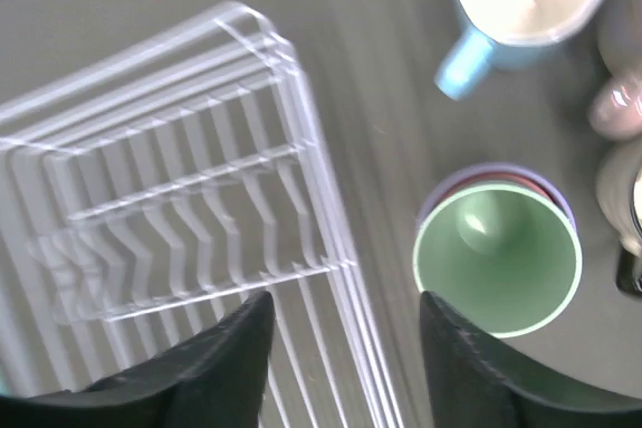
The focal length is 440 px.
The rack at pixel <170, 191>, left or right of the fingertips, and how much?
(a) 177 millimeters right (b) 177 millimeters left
(b)
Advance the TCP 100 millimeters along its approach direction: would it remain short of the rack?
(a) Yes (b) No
(a)
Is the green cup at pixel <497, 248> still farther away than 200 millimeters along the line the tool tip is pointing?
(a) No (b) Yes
(a)
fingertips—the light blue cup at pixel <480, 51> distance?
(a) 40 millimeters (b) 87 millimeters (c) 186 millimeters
(c)
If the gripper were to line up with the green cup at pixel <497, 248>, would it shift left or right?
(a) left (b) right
(b)
